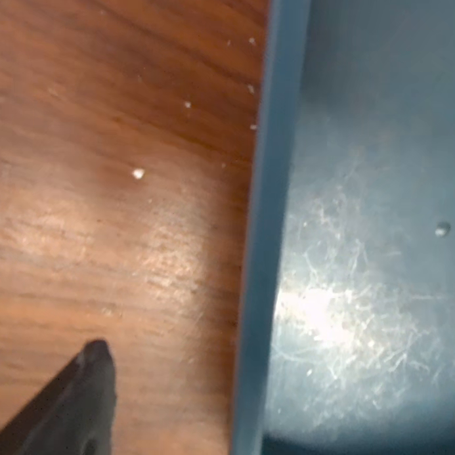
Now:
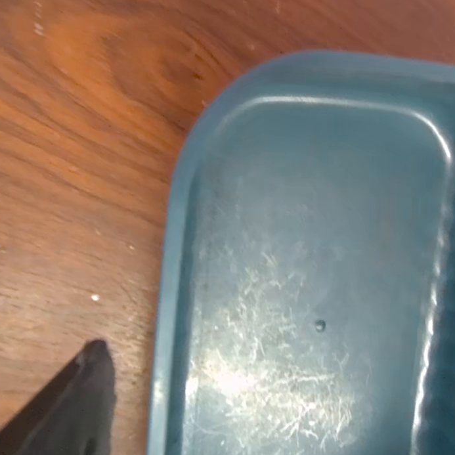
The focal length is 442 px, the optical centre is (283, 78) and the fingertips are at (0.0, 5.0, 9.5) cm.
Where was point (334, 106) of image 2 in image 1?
out of view
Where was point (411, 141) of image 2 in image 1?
out of view
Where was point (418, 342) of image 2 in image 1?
out of view
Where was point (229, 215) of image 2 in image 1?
[326, 64]
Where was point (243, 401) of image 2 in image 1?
[337, 321]
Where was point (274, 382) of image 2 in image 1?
[379, 300]
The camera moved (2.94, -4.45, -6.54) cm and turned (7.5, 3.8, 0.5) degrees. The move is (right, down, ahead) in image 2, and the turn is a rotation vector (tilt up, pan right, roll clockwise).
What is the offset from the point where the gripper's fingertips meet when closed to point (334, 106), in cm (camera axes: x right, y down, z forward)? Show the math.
Same point in image 1: out of view, so can't triangulate
Depth by eye ≈ 21.5 cm
Right of the camera = (x − centre x) × depth / focal length = (334 − 283) × 21.5 / 442 = 2.5 cm
Down from the camera = (y − centre y) × depth / focal length = (106 − 78) × 21.5 / 442 = 1.4 cm
From the fingertips = (right, down, depth) − fingertips = (2.5, 1.4, 21.5) − (0.0, 5.0, 9.5) = (2.5, -3.6, 12.0) cm
Between the fingers? no
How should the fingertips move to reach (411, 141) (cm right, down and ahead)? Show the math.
Same point in image 1: out of view, so can't triangulate
Depth by eye ≈ 22.9 cm
Right of the camera ≈ 6.6 cm
Down from the camera ≈ 3.1 cm
From the fingertips = (right, down, depth) − fingertips = (6.6, 3.1, 22.9) − (0.0, 5.0, 9.5) = (6.6, -1.9, 13.4) cm
Between the fingers? no
